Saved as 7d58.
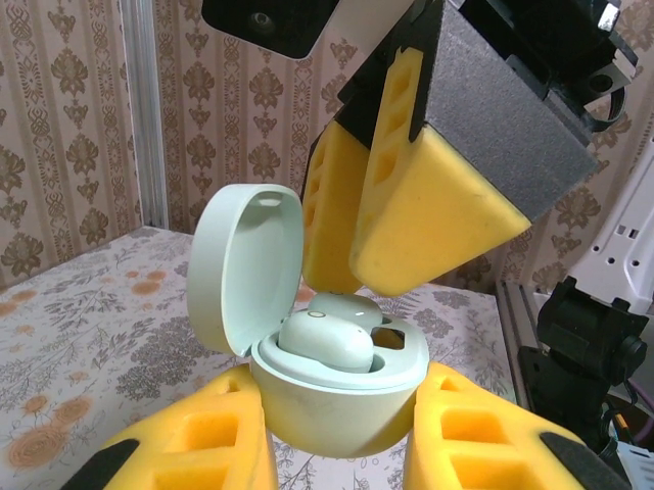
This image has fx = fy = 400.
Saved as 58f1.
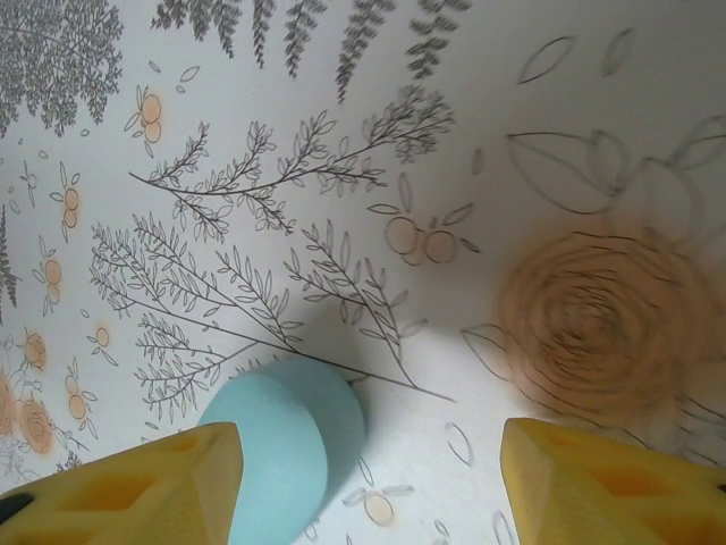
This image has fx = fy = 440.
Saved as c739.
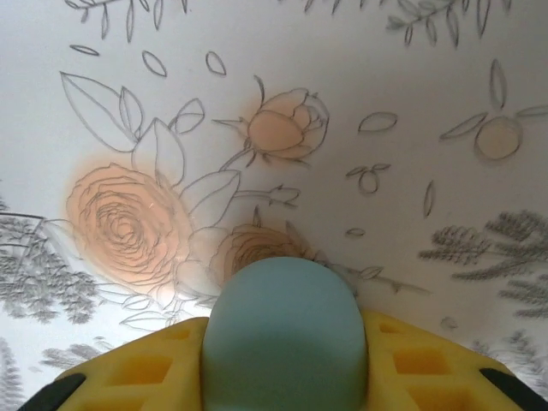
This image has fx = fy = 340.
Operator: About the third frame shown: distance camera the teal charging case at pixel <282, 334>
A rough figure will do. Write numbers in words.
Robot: seven centimetres
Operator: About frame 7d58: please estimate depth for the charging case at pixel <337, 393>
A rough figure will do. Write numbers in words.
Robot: seven centimetres
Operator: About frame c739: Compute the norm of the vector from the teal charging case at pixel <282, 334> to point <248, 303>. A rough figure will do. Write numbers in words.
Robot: one centimetre
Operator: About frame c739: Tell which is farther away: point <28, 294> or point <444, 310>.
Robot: point <28, 294>
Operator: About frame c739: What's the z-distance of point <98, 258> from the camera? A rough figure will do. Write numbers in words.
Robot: eleven centimetres
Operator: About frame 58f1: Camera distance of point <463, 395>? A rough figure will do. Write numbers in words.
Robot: eleven centimetres
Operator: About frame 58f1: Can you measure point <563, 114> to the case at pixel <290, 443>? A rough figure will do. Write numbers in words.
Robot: ten centimetres
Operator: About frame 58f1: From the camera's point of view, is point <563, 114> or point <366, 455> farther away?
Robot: point <366, 455>
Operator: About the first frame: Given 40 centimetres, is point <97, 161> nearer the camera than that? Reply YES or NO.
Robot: NO
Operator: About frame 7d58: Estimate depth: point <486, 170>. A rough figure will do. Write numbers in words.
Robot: nine centimetres
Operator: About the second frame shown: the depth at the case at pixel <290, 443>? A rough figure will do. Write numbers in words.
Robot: ten centimetres
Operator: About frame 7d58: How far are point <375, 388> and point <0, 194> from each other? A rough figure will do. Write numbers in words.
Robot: seventy-one centimetres
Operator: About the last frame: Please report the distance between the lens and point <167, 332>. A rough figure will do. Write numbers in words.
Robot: eight centimetres
